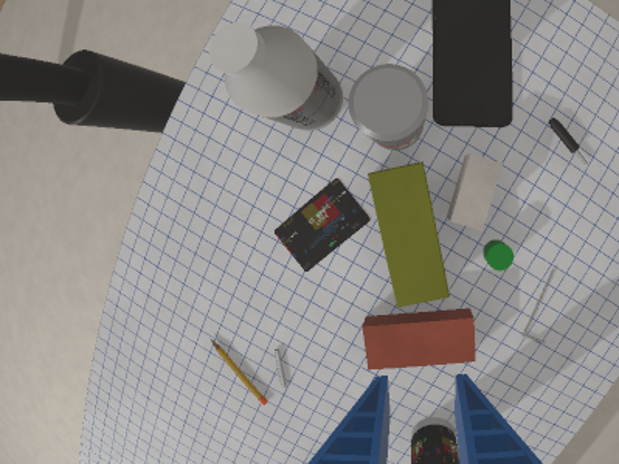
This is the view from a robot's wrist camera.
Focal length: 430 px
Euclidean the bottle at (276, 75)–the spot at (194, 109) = 21.6cm.
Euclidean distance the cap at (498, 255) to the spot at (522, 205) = 5.9cm.
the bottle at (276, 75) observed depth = 26.1cm.
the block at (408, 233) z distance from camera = 36.5cm.
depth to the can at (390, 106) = 27.1cm.
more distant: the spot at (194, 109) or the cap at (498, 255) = The spot at (194, 109).
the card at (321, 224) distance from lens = 42.9cm.
